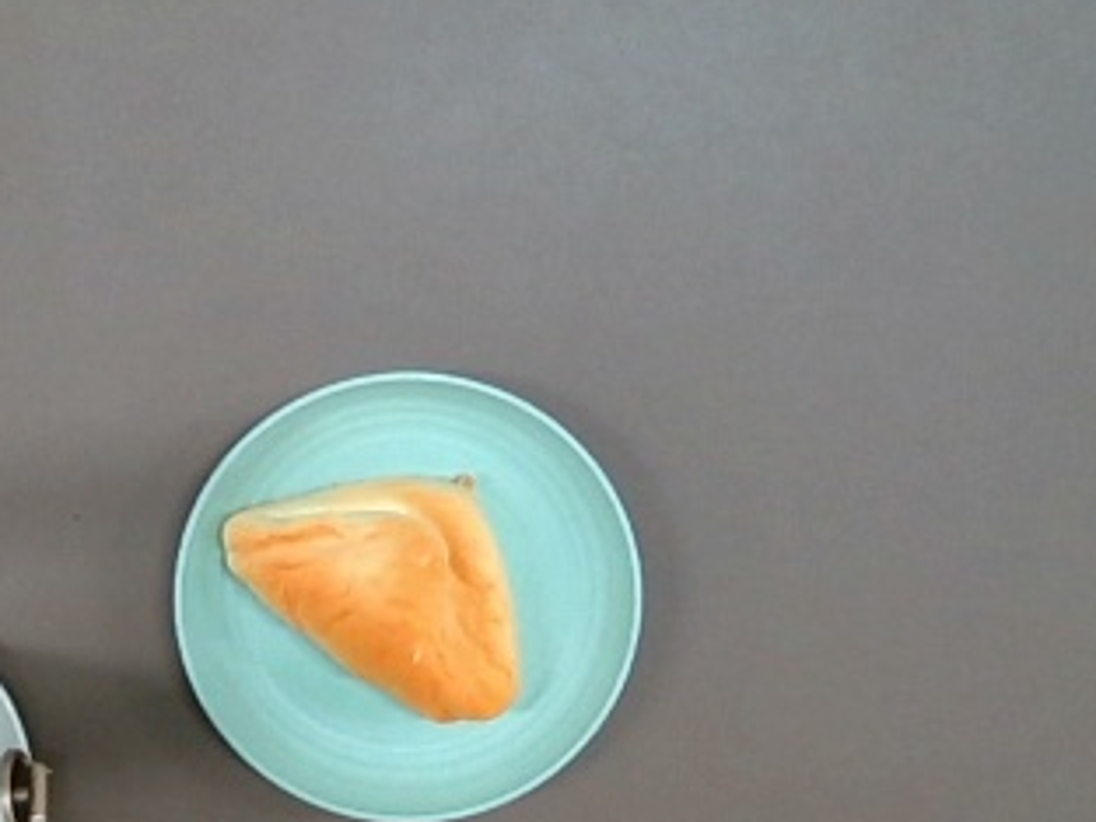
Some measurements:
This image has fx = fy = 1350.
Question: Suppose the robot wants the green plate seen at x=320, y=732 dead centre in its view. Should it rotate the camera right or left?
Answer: Left.

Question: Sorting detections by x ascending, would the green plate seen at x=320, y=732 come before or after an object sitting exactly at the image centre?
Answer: Before.

